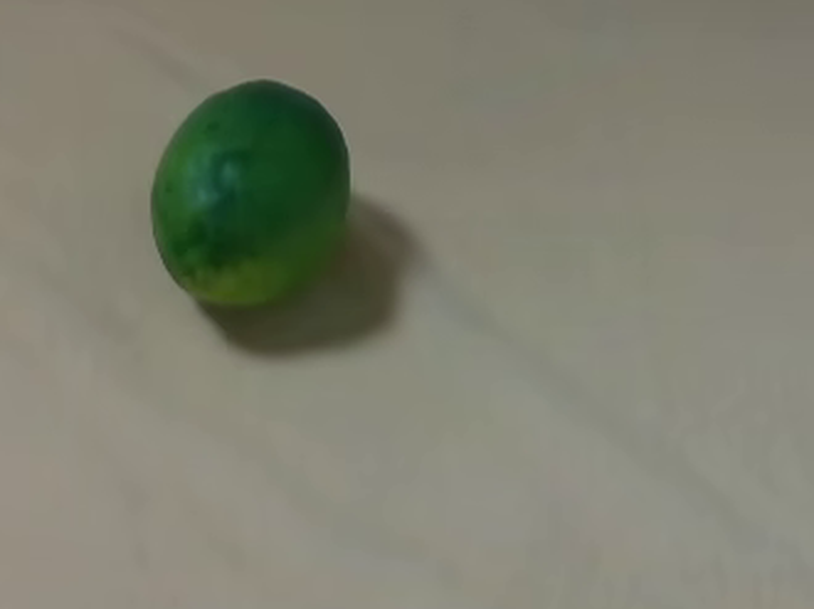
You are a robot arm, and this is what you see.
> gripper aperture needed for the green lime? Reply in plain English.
Close to 6.3 cm.
